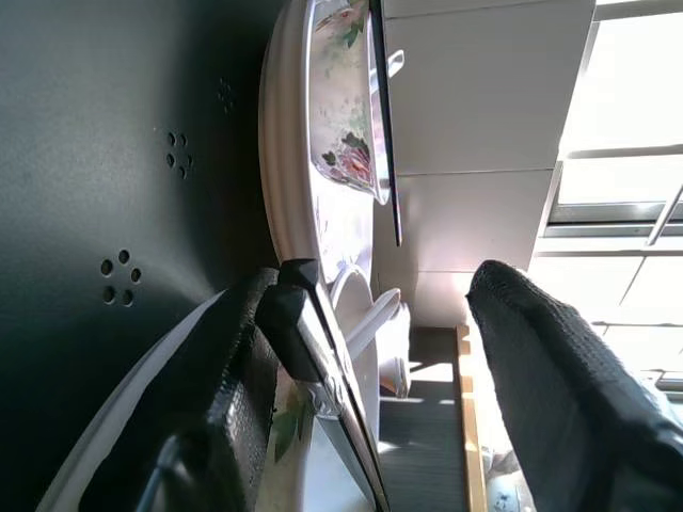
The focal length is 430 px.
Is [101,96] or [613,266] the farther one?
[613,266]

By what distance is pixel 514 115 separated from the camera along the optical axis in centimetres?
50.2

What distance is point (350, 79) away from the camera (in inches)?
9.35

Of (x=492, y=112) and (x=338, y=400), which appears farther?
(x=492, y=112)

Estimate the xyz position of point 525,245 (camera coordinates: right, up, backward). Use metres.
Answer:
(0.284, 0.006, -0.668)

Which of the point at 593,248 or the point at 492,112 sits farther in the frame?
the point at 593,248

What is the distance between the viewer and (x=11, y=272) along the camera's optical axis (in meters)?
0.088

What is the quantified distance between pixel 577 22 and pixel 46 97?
48.4 cm

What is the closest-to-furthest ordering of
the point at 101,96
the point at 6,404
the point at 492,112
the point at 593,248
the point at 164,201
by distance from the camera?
the point at 6,404 < the point at 101,96 < the point at 164,201 < the point at 492,112 < the point at 593,248

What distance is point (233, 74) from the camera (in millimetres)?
189

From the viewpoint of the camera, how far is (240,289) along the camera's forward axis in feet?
0.305

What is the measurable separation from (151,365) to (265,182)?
0.119 m

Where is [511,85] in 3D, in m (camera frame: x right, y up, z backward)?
(0.187, 0.181, -0.476)

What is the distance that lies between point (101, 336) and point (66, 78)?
0.065 meters

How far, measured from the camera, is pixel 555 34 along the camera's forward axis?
434 millimetres

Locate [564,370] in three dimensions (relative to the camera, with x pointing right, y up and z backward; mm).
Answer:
(32, -18, -63)

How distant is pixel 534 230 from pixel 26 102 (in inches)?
25.83

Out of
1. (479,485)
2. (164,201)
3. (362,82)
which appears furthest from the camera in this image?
(479,485)

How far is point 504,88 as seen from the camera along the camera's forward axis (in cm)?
47.8

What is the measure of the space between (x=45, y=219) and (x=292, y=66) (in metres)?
0.134

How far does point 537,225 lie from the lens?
25.04 inches

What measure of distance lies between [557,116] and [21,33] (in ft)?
1.736

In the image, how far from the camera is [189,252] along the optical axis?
15.5cm
